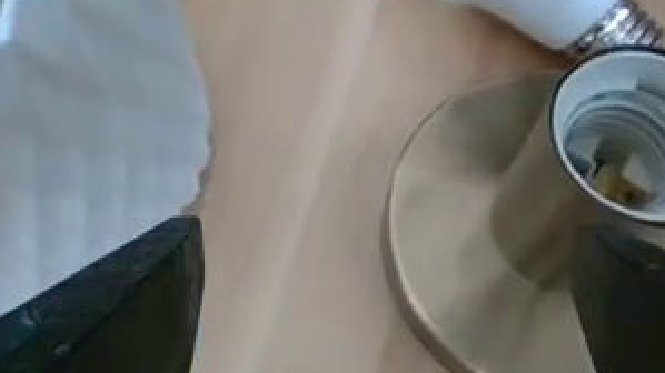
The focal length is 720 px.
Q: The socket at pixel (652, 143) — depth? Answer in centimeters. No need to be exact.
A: Approx. 16 cm.
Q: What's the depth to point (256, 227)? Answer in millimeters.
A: Approx. 217 mm.
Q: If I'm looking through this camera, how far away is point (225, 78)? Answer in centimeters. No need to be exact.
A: Approx. 23 cm.
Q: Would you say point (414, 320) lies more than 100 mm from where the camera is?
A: Yes.
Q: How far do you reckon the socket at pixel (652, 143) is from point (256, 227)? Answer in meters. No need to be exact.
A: Approx. 0.11 m.
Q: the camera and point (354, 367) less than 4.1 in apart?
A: No.
